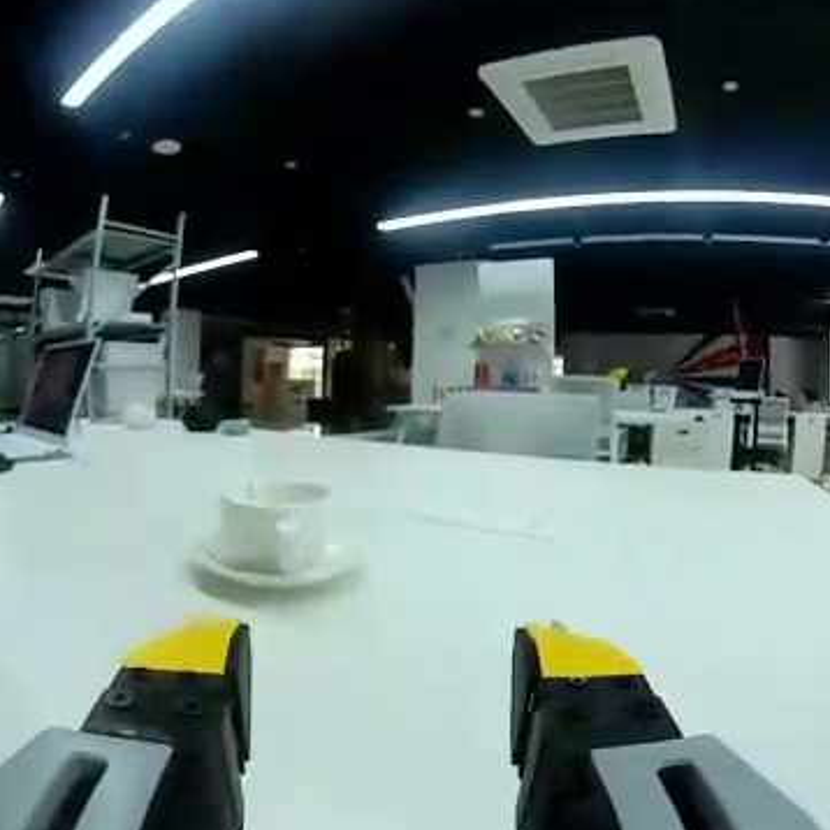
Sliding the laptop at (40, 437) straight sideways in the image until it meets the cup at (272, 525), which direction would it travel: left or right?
right
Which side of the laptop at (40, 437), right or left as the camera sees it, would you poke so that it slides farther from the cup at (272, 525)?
right
